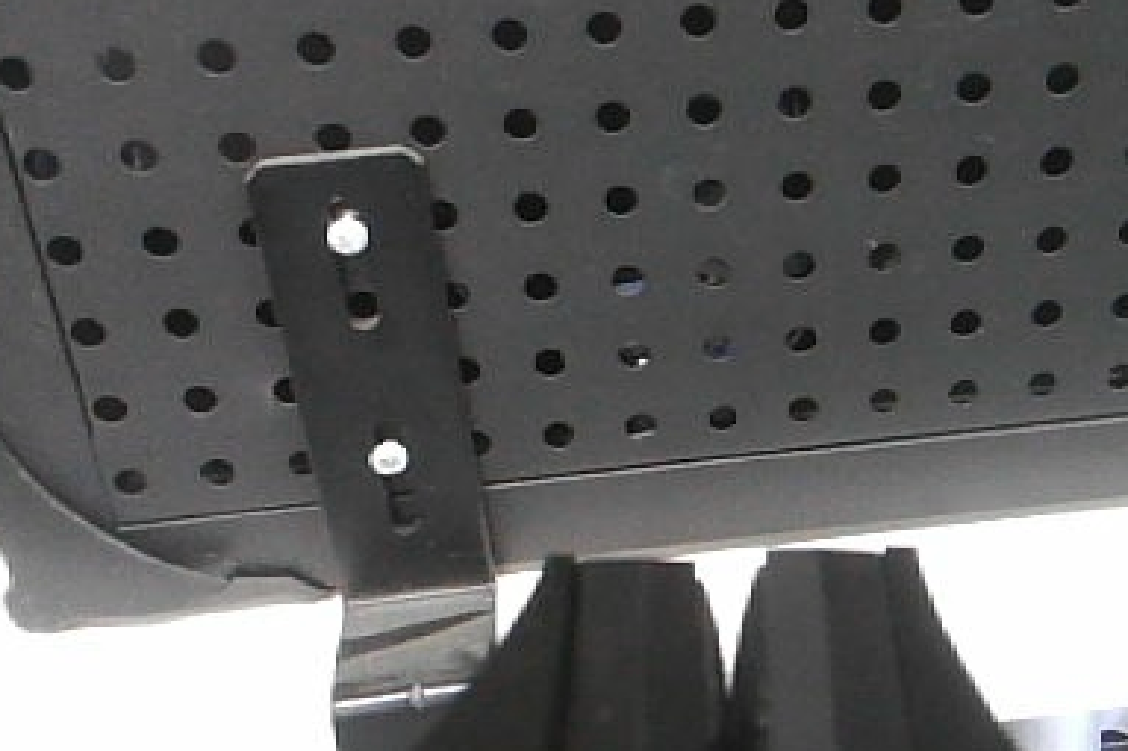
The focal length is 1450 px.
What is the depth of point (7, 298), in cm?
25.2
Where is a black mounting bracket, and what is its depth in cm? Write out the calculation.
Pixel: (372, 378)
Edges: (293, 388), (461, 356)
Apparent size = √((461 - 293)² + (388 - 356)²) = 171 px
Real size ≈ 3.1 cm
Distance = focal length × real size / apparent size = 1450 × 3.1 / 171 = 26.3 cm
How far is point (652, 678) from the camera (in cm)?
9.2
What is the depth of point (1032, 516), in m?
0.300
